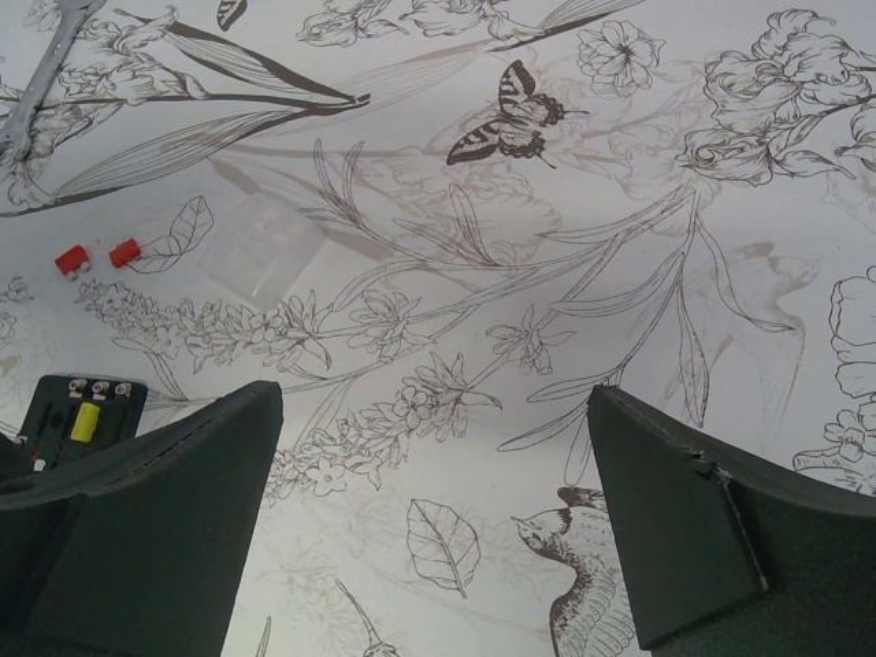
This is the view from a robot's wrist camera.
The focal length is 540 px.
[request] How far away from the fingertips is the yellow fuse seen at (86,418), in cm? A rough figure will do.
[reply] 22
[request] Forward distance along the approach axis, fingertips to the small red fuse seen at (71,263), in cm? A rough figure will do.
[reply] 17
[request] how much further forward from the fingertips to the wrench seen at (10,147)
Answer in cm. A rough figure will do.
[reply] 27
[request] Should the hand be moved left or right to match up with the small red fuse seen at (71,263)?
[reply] left
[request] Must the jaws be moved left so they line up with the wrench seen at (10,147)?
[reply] yep
